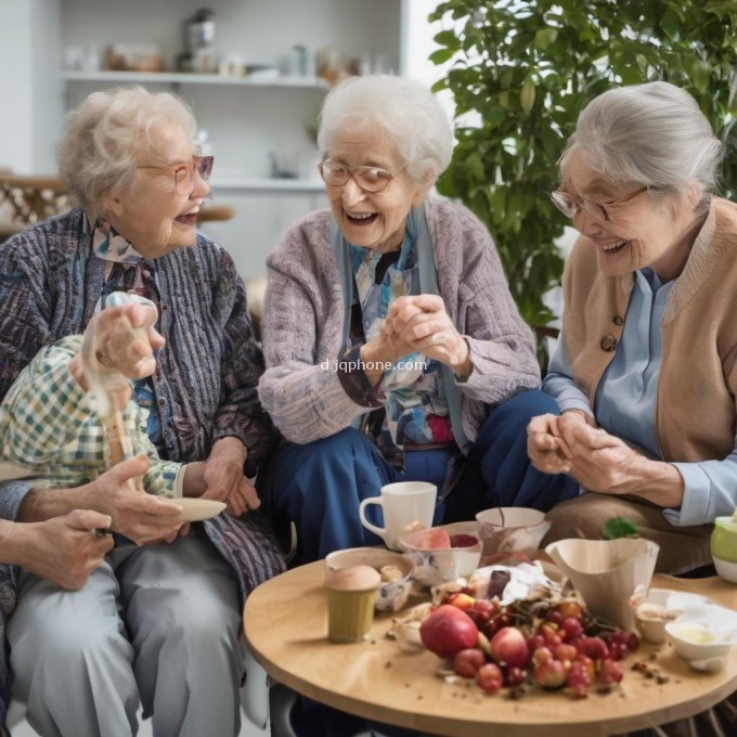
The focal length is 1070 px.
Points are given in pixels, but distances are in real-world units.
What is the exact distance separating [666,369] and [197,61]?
4768 mm

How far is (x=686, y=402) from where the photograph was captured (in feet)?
6.14

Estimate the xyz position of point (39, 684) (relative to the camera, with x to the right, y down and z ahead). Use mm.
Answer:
(-498, 478, 1616)

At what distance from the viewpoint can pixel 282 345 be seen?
6.55ft

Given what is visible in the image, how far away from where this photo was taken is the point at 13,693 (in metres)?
1.66

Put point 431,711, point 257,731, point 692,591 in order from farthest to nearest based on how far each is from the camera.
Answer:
point 257,731, point 692,591, point 431,711

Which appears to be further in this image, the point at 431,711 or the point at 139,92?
the point at 139,92

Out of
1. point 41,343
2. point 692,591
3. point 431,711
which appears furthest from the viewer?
point 41,343

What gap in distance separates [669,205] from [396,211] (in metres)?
0.50

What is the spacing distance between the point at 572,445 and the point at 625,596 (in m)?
0.41

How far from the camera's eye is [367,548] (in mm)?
1598

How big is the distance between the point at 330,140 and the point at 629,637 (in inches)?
43.7

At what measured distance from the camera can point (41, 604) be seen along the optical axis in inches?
65.1

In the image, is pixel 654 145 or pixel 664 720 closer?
pixel 664 720

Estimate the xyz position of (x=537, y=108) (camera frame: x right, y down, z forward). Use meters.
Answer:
(0.41, -0.63, 2.60)

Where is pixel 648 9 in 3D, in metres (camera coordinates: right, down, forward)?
(0.64, -0.82, 2.44)

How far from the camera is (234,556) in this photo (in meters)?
1.79

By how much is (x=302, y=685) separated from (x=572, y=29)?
178cm

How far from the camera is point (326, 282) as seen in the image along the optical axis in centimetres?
209

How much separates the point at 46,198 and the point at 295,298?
2.00 meters

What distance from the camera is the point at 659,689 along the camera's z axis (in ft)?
4.15

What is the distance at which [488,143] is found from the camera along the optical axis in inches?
105

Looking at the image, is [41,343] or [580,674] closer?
[580,674]
